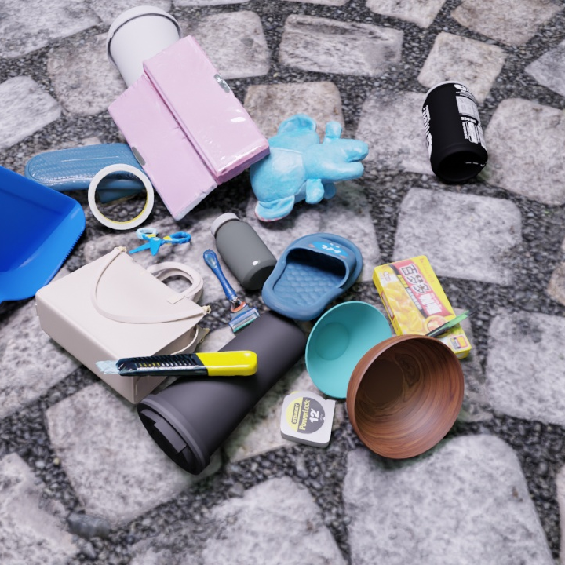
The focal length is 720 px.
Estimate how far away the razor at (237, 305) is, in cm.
98.6
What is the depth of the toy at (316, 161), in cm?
104.1
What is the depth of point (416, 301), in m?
0.931
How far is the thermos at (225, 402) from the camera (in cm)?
86.3
